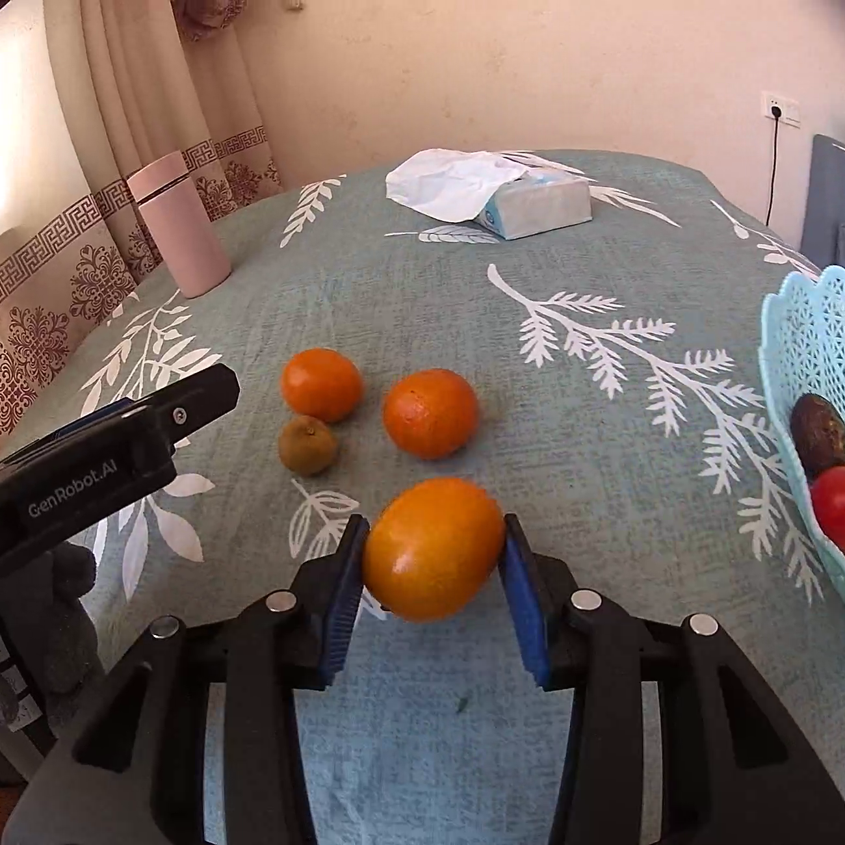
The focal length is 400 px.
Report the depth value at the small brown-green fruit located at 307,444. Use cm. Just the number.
16.5
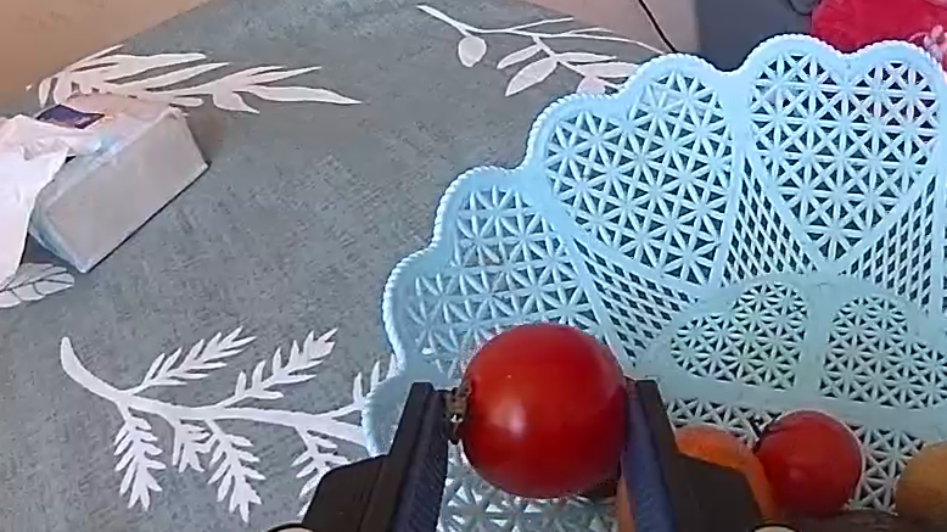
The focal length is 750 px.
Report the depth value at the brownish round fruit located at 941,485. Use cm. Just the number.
14.8
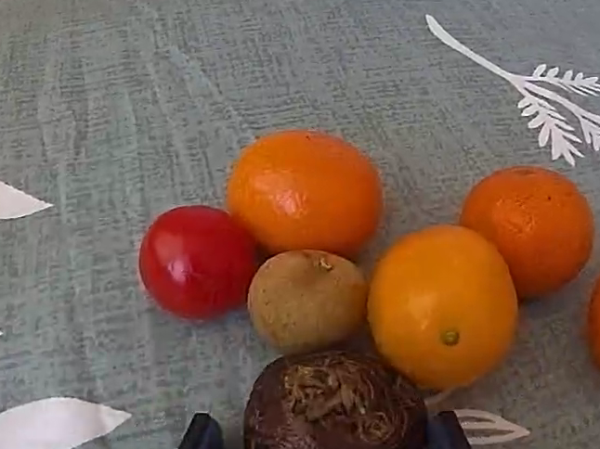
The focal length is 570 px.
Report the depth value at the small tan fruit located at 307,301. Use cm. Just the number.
13.0
